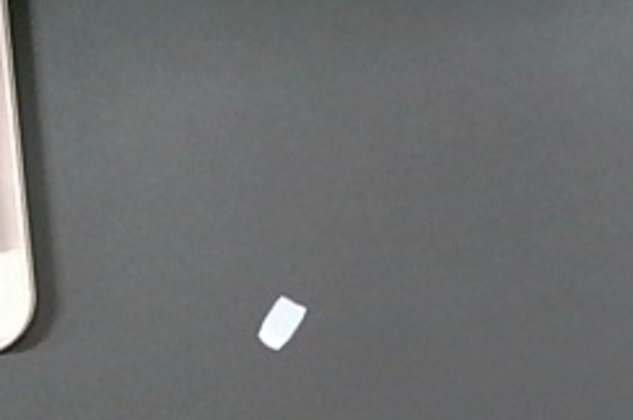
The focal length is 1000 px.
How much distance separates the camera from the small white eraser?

563 millimetres

